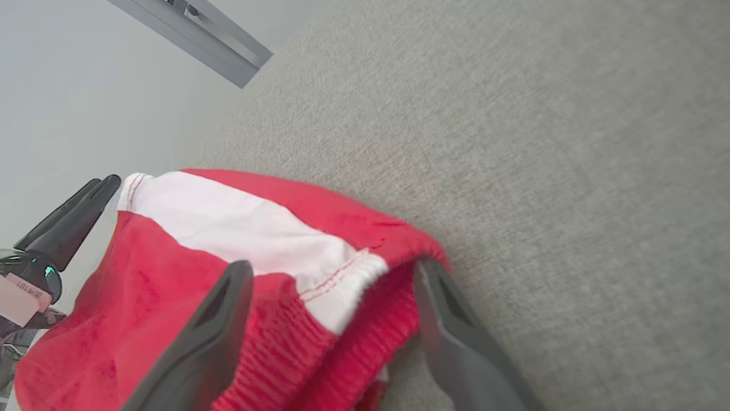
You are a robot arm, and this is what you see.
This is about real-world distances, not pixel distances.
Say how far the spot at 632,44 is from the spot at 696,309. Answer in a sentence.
I'd say 8.2 centimetres.
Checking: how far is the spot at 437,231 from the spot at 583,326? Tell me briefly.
Roughly 5.3 centimetres.
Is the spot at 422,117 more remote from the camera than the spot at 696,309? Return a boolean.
true
